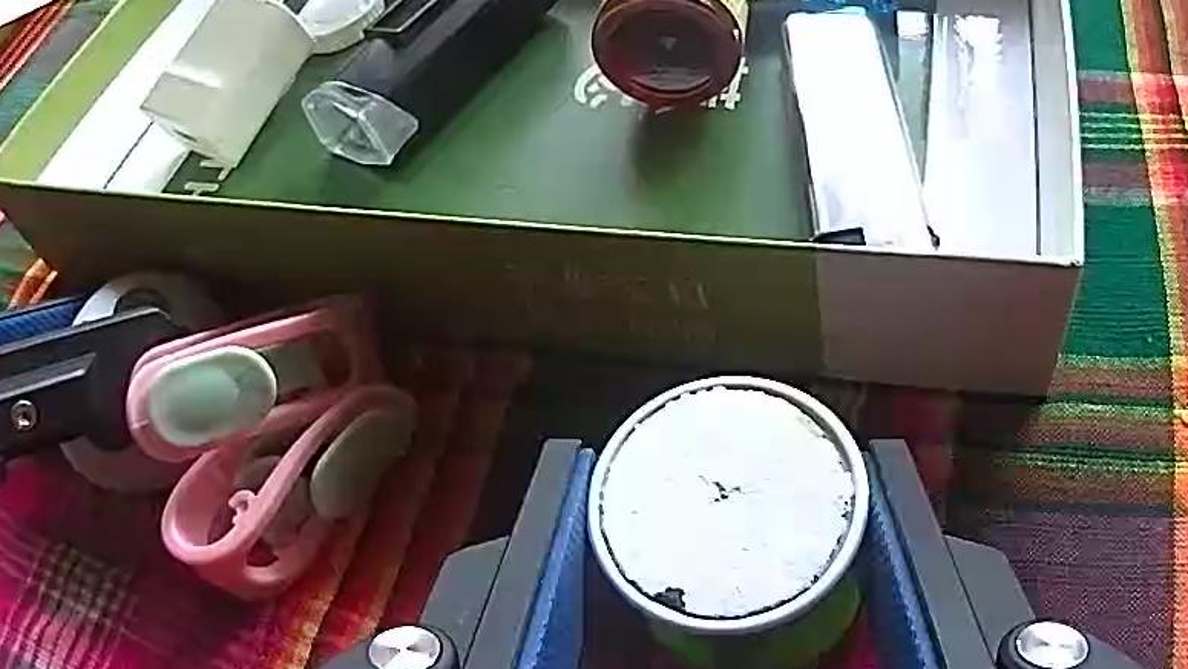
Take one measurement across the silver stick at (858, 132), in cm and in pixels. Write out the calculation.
True size: about 2.0 cm
Edge pixels: (805, 142), (905, 125)
Apparent size = sqrt((905 - 805)^2 + (142 - 125)^2) = 101 px
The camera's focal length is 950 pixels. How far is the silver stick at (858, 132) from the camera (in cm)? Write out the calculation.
Depth = focal length * true size / apparent size = 950 * 2.0 / 101 = 18.8 cm
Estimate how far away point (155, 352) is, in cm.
13.9
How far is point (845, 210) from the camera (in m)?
0.166
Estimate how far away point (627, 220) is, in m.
0.188
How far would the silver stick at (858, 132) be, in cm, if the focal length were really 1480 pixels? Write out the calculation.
Depth = focal length * true size / apparent size = 1480 * 2.0 / 101 = 29.3 cm
